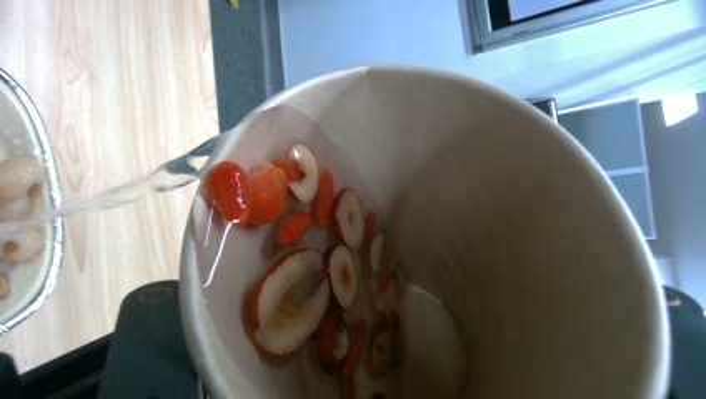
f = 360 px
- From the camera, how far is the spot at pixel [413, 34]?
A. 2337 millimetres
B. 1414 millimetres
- B. 1414 millimetres
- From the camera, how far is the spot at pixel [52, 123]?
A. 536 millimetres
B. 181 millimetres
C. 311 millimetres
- C. 311 millimetres
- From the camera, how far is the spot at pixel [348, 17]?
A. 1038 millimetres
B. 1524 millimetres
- B. 1524 millimetres
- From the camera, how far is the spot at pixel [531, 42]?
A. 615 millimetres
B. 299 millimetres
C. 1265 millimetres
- C. 1265 millimetres
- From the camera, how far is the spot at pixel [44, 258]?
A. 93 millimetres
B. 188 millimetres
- B. 188 millimetres
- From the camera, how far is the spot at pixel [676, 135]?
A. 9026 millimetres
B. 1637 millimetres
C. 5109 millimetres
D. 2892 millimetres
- B. 1637 millimetres
